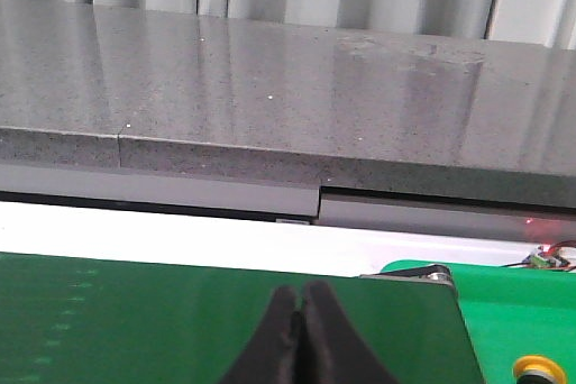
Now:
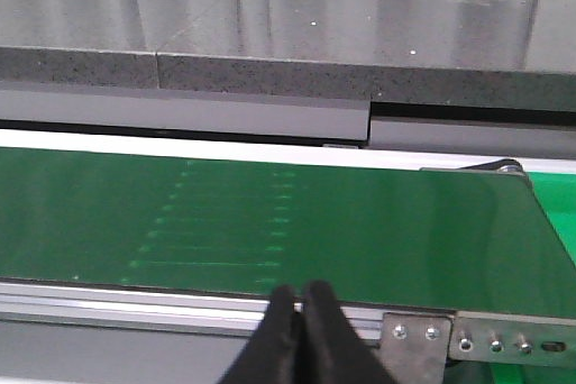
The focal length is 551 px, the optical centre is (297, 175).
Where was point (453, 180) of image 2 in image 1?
[386, 289]
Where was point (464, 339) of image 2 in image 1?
out of view
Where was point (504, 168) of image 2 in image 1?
[434, 276]
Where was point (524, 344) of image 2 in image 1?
out of view
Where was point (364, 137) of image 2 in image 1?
[314, 213]
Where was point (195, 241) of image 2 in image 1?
[152, 366]
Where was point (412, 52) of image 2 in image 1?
[360, 138]
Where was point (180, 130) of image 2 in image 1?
[139, 203]
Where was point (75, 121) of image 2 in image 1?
[36, 192]
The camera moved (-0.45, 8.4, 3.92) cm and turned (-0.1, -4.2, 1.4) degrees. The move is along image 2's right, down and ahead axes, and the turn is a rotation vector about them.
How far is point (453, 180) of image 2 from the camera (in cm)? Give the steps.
Same point in image 1: (386, 289)
Lens distortion: small
With the camera's turn undone = (386, 289) rotated by (0.1, 4.2, -1.4) degrees = (431, 287)
Shift in y = 287 − 180 = 107 px
Pixels from centre = 287 − 175 = 112 px
Depth = (focal length × move down − pixels from centre × move ahead) / shift = (551 × 8.4 − 112 × 3.92) / 107 = (4628.4 − 439.04) / 107 = 4189.36 / 107 = 39.2 cm
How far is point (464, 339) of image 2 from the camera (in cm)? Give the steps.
Same point in image 1: out of view, so can't triangulate
Depth by eye ≈ 27.2 cm
